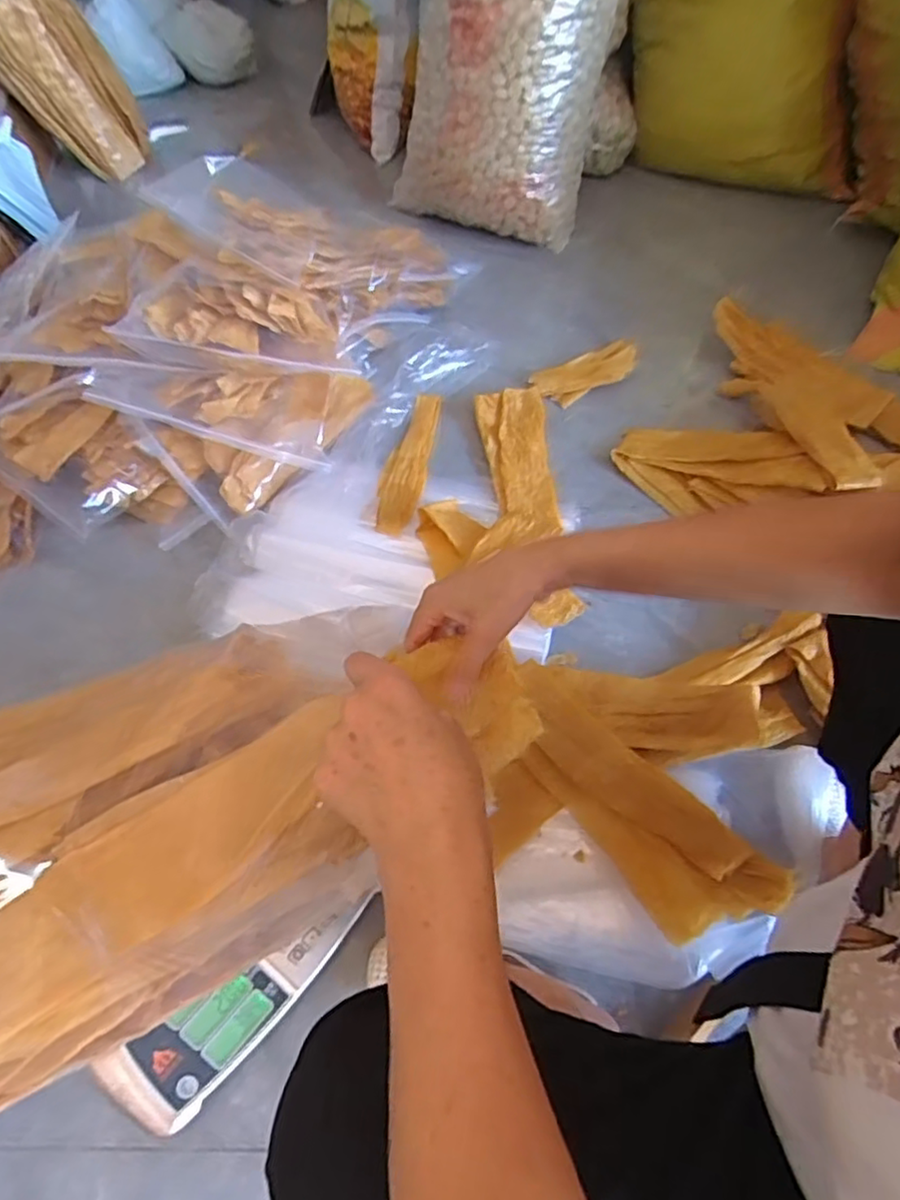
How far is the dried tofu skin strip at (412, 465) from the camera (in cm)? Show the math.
Edge pixels: (429, 395), (387, 535)
Real span ~ 24.1 cm
Span in the image = sqrt((429 - 387)**2 + (535 - 395)**2) = 146 px
Focal length ~ 630 px
Depth = focal length * real span / span in the image = 630 * 24.1 / 146 = 104.0 cm
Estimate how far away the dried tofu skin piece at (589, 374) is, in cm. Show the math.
Edge pixels: (530, 387), (636, 347)
Real span ~ 20.3 cm
Span in the image = sqrt((636 - 530)**2 + (387 - 347)**2) = 113 px
Depth = focal length * real span / span in the image = 630 * 20.3 / 113 = 113.2 cm
